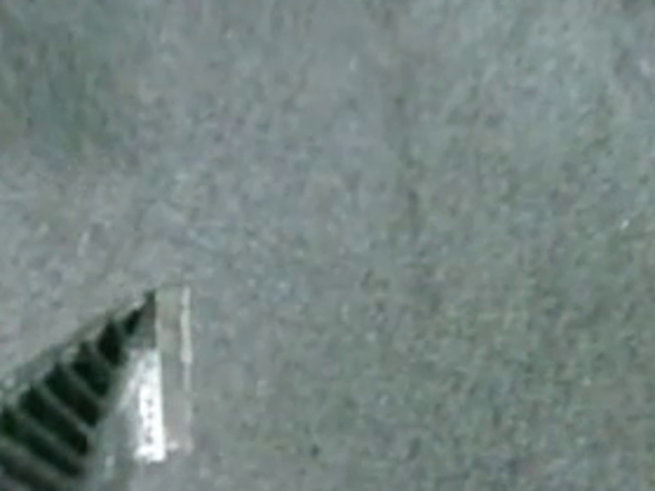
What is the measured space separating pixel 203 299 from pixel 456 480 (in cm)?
5.5

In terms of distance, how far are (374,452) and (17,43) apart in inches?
3.33

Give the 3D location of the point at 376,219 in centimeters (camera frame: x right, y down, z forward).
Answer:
(0.8, -0.4, 16.6)

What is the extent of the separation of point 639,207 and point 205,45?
0.079 meters

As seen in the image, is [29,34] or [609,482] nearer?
[29,34]

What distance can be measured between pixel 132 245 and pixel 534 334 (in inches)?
2.70

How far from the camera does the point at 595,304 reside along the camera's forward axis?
7.15 inches

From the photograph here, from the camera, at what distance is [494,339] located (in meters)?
0.176

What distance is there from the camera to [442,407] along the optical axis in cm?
17.6

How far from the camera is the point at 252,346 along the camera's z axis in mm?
162

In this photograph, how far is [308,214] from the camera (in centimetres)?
16.2

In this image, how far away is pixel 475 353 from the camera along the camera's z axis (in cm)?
17.6

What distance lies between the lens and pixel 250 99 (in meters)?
0.156

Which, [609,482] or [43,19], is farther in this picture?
[609,482]

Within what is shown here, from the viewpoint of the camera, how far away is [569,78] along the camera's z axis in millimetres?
174

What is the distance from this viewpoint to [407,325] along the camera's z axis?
171mm

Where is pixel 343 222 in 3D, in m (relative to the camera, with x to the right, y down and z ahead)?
(0.003, -0.004, 0.164)

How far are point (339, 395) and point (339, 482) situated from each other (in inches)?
0.58

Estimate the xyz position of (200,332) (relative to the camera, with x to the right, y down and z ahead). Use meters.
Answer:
(-0.019, 0.013, 0.159)
